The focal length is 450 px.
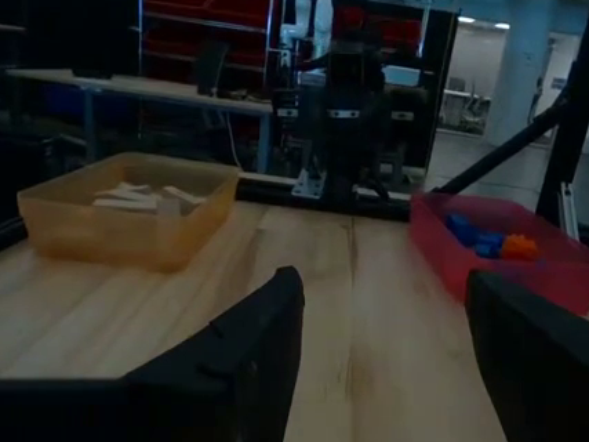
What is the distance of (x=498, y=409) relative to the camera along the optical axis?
3.42 inches

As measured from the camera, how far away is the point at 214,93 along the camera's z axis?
324.6 centimetres

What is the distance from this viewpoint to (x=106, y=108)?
3680 mm

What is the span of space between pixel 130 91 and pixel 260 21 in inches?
49.97

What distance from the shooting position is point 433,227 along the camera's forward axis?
0.581 m

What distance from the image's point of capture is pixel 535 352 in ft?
0.236

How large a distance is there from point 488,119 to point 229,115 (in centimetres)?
282.1

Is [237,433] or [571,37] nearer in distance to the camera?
[237,433]

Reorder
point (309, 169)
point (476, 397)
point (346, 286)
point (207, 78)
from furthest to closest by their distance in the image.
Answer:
1. point (207, 78)
2. point (309, 169)
3. point (346, 286)
4. point (476, 397)

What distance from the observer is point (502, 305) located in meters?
0.083

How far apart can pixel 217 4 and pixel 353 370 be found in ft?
12.311

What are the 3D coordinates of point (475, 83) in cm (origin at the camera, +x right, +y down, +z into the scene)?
(190.8, -145.4, 449.8)

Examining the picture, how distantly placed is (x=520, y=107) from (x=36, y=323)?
195.96 inches

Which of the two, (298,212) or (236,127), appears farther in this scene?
(236,127)

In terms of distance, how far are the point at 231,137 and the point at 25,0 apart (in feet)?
5.196

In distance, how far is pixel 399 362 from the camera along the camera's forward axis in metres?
0.388

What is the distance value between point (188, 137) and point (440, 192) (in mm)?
3310

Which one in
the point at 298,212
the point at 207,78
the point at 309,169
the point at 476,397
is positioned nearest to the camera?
the point at 476,397

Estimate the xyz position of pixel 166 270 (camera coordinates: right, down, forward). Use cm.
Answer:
(-13.9, 5.4, 51.5)

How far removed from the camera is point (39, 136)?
2.375 m

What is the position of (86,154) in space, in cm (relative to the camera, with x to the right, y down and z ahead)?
(-150.4, -49.0, 345.2)

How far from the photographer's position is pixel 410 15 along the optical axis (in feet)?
13.267

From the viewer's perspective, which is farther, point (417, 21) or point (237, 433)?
point (417, 21)
